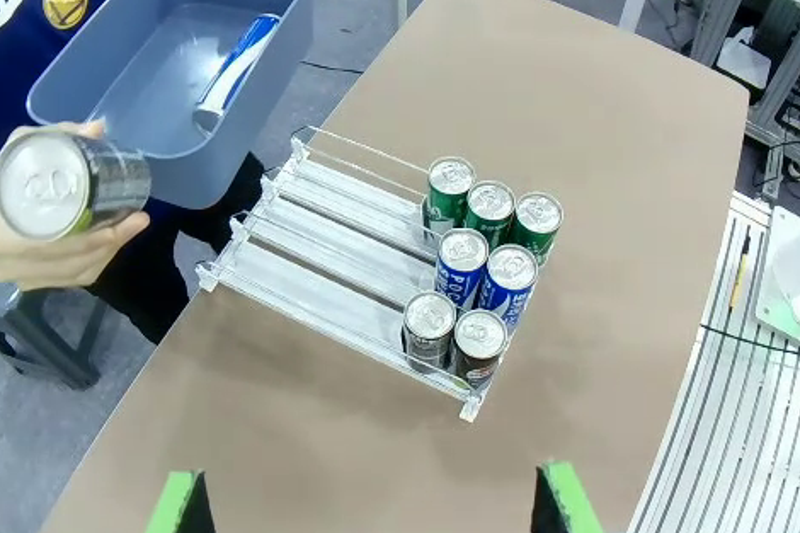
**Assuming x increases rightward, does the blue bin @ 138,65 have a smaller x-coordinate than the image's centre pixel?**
yes

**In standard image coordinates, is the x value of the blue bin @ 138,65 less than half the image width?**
yes

